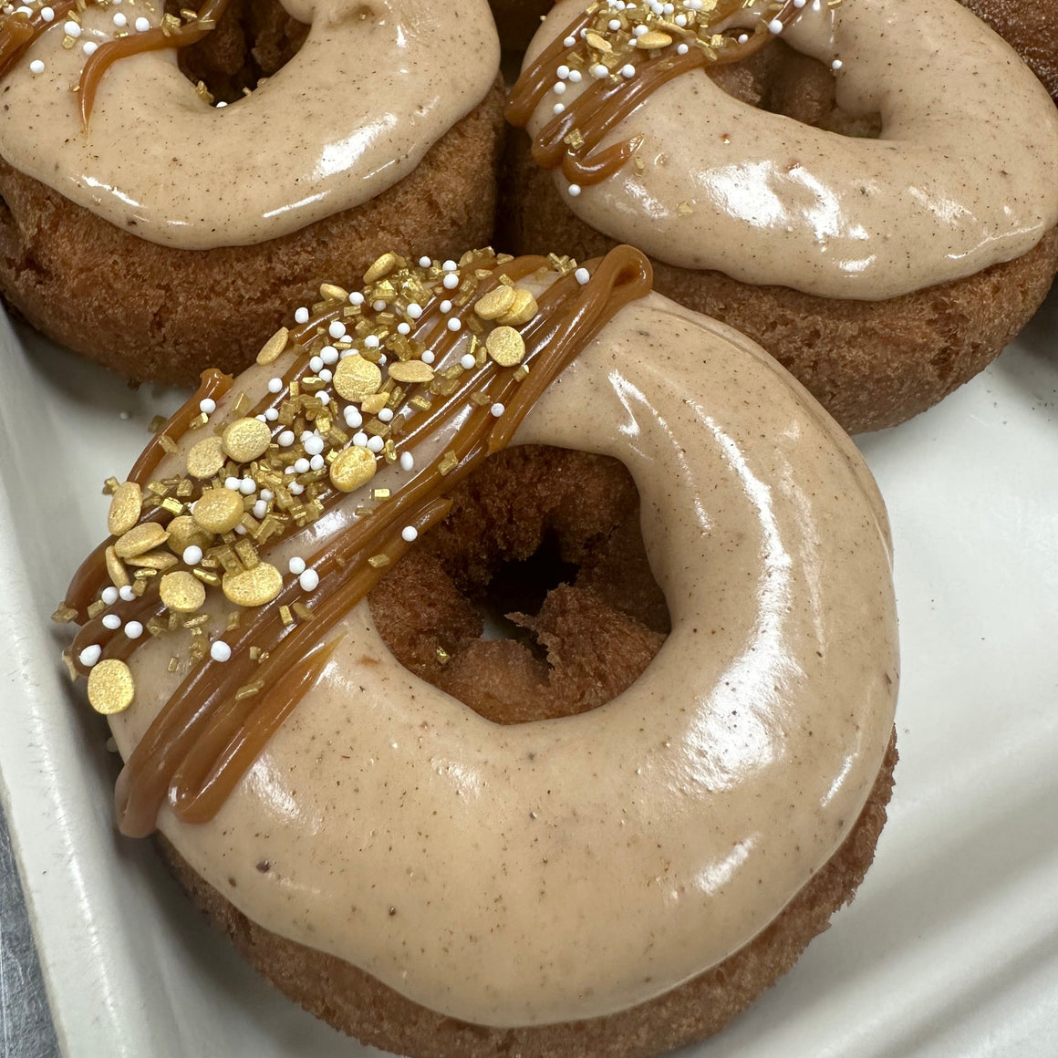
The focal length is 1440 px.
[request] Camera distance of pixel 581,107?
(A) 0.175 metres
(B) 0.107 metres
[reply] A
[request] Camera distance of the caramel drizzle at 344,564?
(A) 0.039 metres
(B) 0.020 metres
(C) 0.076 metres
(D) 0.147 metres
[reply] D
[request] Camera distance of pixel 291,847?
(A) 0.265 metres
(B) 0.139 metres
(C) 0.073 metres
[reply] B
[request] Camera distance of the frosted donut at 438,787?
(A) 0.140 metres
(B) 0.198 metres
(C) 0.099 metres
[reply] A
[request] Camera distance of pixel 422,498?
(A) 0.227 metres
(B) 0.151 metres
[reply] B
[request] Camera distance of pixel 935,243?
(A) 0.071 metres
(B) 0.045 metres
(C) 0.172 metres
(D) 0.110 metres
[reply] C
